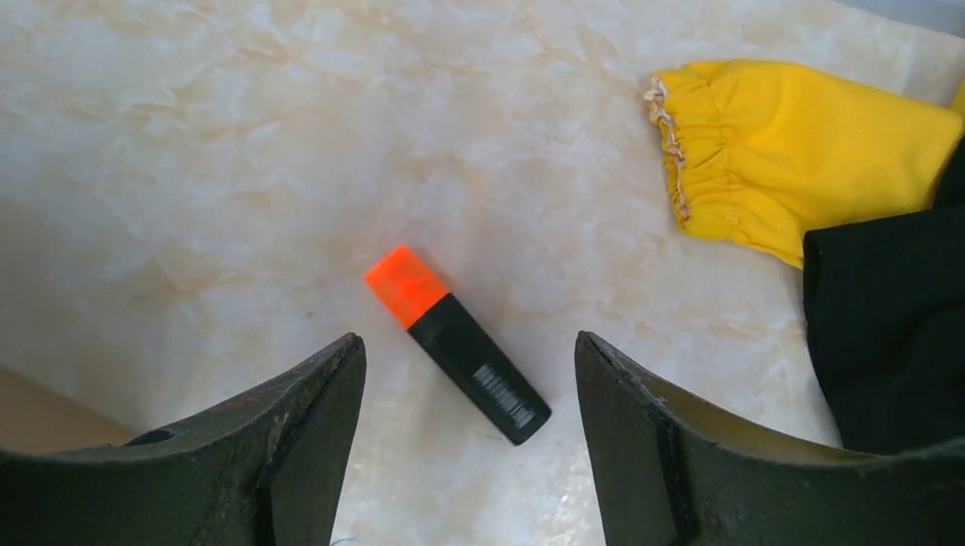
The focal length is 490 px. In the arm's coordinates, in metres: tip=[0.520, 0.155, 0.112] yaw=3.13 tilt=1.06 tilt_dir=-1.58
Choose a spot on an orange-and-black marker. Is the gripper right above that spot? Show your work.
Orange-and-black marker: pixel (434, 317)
Where the gripper would land: (474, 353)
Error right in the image ≈ -0.018 m
Error up in the image ≈ 0.017 m
Image right, in the arm's axes = (cos(yaw), sin(yaw)) = (cos(3.13), sin(3.13)) = (-1.000, 0.012)
Image up, in the arm's axes = (-sin(yaw), cos(yaw)) = (-0.012, -1.000)
Move = error right × image right + error up × image up = -0.018 × (-1.000, 0.012) + 0.017 × (-0.012, -1.000) = (0.018, -0.017) m
Target = tip + move = (0.520, 0.155) + (0.018, -0.017) = (0.538, 0.138) m
Length of the move = √(0.018² + (-0.017)²) = 0.025 m
Lined up (within 0.02 m)? 0.025 ≥ 0.02, so no
